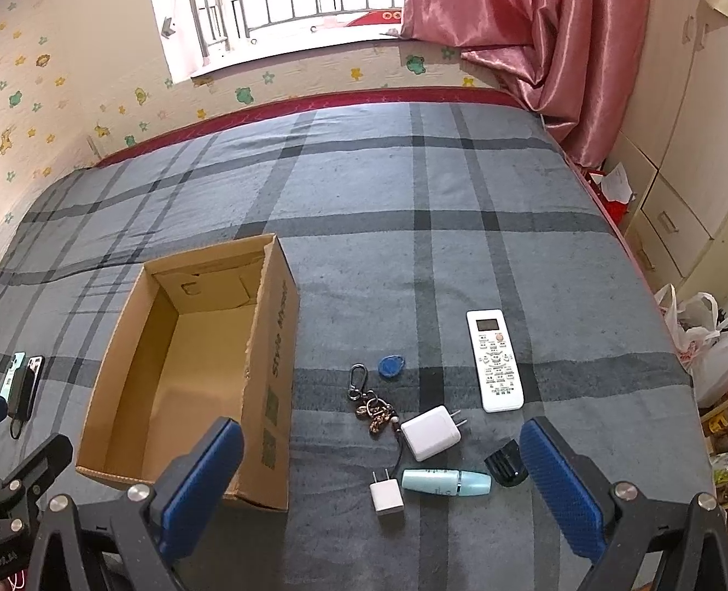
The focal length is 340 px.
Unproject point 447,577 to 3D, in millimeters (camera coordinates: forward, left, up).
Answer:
(227, -75, -264)

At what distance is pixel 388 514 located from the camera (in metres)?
0.279

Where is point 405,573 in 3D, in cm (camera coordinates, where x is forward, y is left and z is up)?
(23.6, -3.5, -26.1)

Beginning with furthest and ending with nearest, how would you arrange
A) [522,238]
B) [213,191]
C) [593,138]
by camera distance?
[593,138], [213,191], [522,238]

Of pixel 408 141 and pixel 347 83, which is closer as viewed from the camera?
pixel 408 141

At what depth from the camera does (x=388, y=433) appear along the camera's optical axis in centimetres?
33.7

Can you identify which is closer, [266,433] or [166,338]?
[266,433]

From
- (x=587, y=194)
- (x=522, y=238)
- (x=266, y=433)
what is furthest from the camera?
(x=587, y=194)

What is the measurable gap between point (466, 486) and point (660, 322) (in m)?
0.382

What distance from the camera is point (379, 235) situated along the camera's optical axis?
540 millimetres

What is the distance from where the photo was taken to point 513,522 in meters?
0.251

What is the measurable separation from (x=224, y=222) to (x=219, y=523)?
21.26 inches

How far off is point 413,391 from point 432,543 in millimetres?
171

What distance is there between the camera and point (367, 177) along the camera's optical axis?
66.2 centimetres

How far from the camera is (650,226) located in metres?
0.917

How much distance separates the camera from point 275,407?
316 mm

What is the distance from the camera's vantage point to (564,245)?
47.9cm

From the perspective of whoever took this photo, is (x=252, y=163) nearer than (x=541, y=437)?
No

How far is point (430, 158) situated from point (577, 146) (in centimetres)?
90.1

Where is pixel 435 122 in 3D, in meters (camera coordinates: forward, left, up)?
(0.791, -0.181, 0.459)

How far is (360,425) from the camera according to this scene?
1.141ft

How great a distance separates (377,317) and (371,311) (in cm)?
1.2

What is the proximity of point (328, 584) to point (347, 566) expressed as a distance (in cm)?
2.9
